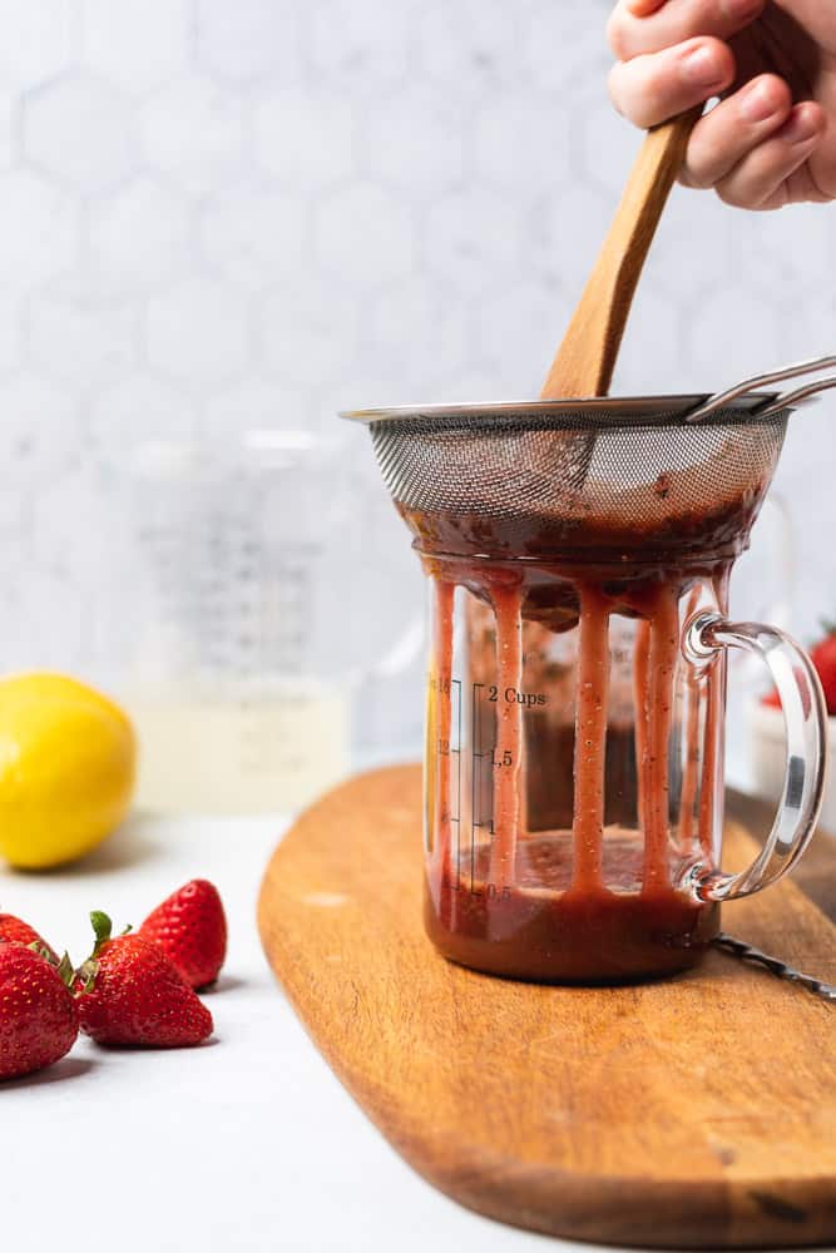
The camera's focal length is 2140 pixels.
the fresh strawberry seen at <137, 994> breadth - 3 cm
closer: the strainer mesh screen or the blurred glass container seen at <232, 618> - the strainer mesh screen
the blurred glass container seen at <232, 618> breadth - 12 cm
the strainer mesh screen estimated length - 12 cm
